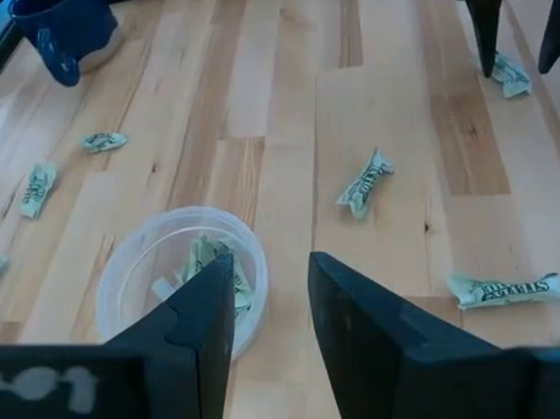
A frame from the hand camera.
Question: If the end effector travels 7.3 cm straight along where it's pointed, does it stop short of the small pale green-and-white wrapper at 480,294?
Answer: yes

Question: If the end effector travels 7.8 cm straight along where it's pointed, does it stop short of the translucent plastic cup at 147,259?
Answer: yes

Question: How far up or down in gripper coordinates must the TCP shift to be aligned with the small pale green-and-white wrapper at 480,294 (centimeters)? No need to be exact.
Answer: The gripper should go 7 cm down.

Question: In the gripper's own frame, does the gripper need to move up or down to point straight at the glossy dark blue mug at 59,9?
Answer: In gripper coordinates, the vertical direction toward the glossy dark blue mug at 59,9 is up.

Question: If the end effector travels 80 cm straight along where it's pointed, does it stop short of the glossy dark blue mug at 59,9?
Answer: no

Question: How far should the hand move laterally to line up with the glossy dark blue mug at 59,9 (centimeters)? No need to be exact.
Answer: 21 cm left, roughly.

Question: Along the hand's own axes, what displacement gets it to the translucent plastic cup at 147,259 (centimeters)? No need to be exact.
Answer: Move the gripper 7 cm left, 7 cm down and 15 cm forward.

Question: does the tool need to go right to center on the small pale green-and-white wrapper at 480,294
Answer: yes

